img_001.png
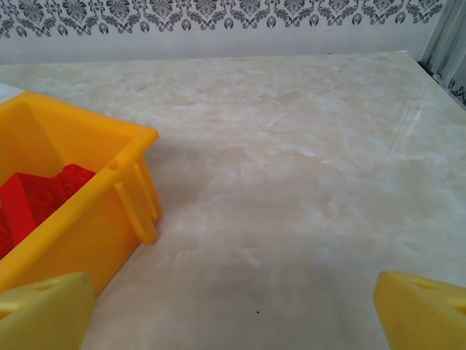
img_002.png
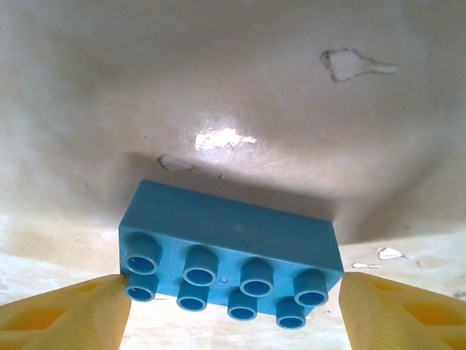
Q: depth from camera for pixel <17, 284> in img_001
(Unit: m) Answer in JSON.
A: {"answer_m": 0.115}
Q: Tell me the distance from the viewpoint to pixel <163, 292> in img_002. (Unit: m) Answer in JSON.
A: {"answer_m": 0.097}
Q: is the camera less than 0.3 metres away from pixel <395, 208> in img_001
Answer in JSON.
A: {"answer": true}
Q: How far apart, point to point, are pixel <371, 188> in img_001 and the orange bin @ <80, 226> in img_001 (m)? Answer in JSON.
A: {"answer_m": 0.214}
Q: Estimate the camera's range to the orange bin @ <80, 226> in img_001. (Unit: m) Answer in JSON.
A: {"answer_m": 0.141}
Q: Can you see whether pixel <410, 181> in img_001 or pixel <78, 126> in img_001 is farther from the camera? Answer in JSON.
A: {"answer": "pixel <410, 181> in img_001"}
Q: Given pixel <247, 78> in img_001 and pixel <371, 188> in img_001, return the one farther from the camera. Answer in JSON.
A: {"answer": "pixel <247, 78> in img_001"}
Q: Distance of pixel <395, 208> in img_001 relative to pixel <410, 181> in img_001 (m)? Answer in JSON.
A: {"answer_m": 0.036}
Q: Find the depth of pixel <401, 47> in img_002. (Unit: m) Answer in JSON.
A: {"answer_m": 0.060}
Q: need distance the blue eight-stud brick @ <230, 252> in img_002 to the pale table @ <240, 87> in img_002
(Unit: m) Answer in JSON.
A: {"answer_m": 0.043}
